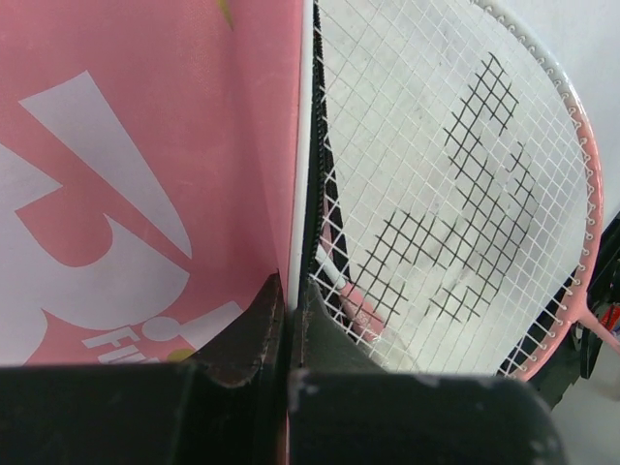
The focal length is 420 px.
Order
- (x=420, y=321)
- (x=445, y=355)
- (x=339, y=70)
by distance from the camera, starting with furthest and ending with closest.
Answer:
1. (x=445, y=355)
2. (x=420, y=321)
3. (x=339, y=70)

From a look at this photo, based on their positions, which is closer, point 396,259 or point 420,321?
point 396,259

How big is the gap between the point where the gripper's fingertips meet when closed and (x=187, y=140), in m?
0.09

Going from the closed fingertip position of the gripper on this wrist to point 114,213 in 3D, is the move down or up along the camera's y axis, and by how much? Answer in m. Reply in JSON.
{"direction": "up", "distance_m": 0.027}

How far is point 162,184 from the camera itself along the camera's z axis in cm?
18.9

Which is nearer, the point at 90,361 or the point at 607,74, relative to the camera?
the point at 90,361

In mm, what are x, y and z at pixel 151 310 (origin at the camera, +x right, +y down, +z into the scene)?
(-77, 38, 202)

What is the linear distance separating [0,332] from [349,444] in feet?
0.65

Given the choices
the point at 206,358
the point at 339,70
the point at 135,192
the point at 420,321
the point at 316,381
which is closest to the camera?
the point at 316,381

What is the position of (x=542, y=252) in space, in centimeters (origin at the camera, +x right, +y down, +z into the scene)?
(22.2, 1.9, 40.0)

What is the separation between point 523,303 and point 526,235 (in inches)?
2.86

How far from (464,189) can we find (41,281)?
27.5 cm

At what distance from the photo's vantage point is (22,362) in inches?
7.13

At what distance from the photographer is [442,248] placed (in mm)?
319

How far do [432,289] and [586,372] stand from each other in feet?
1.07

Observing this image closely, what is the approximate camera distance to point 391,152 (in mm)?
269

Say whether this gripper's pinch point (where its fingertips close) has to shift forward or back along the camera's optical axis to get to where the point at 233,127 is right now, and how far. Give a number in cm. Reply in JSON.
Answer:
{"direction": "forward", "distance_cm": 3.6}

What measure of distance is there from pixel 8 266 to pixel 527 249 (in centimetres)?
38.9

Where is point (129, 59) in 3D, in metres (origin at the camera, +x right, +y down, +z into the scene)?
(-0.074, -0.071, 0.171)

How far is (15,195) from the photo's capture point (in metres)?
0.17

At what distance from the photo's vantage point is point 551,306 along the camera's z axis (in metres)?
0.44

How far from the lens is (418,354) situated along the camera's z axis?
334 mm

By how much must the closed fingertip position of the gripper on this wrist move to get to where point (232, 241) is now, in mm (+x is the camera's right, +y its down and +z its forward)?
(-32, -14, 52)

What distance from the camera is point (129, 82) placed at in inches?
6.83

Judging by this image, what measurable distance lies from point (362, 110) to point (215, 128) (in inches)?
3.94

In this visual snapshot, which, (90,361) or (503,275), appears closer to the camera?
(90,361)

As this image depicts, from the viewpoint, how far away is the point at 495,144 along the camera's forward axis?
32.4cm
